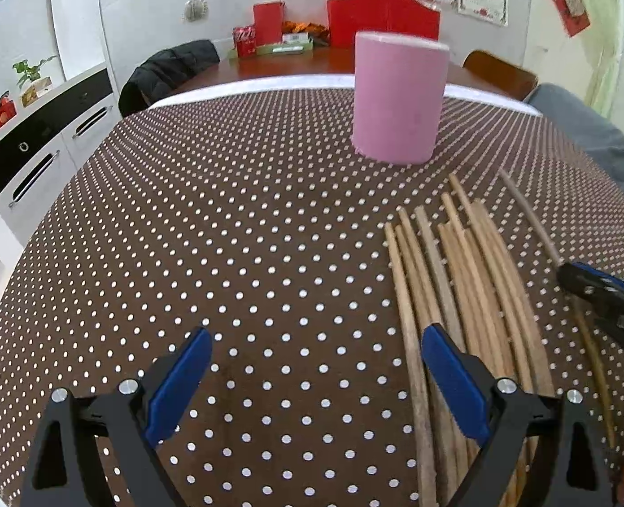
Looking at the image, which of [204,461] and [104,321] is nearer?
[204,461]

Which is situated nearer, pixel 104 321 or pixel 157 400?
pixel 157 400

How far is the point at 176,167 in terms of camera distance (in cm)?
23.8

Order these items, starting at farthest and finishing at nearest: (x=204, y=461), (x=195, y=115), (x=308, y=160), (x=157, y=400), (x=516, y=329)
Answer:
(x=195, y=115)
(x=308, y=160)
(x=516, y=329)
(x=204, y=461)
(x=157, y=400)

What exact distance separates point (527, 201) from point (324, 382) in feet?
0.759

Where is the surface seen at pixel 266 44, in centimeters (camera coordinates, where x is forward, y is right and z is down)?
(80.0, -17.3, -77.2)

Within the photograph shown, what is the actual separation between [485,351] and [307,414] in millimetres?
91

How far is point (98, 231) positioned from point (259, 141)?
0.178m

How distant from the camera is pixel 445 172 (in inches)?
8.58

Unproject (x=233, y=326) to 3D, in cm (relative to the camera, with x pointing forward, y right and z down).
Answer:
(13.5, -4.0, 3.7)

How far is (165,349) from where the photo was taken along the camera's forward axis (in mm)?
125

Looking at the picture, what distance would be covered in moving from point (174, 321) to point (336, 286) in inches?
3.62

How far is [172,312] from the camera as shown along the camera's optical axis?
0.458 feet

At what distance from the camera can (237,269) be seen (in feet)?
0.519

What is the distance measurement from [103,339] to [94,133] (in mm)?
1322

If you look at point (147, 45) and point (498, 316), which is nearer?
point (498, 316)

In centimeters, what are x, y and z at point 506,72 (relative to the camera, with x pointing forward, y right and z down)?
(62.6, 67.3, -62.9)

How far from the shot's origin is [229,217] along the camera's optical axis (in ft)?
0.615

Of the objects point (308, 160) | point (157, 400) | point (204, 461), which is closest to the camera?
point (157, 400)

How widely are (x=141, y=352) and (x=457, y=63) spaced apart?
58.04 inches

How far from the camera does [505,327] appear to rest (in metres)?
0.123

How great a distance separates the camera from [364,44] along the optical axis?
0.166 metres

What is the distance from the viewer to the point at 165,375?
0.073 meters
